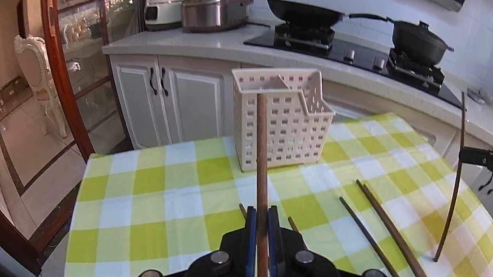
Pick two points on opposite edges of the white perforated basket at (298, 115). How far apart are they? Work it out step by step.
Real span ≈ 16.1 cm
Edge pixels: (282, 68), (285, 165)
Span in pixels = √((285 - 282)² + (165 - 68)²) = 97 px
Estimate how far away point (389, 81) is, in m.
0.545
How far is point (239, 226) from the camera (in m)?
0.298
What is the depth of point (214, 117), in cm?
86.9
